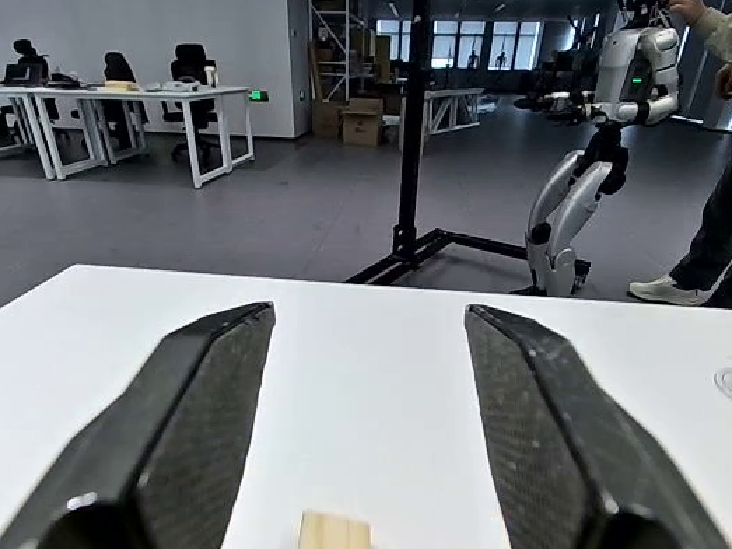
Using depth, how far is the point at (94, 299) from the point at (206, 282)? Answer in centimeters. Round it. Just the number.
11
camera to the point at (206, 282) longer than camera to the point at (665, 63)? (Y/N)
N
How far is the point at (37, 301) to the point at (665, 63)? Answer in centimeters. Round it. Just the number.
164
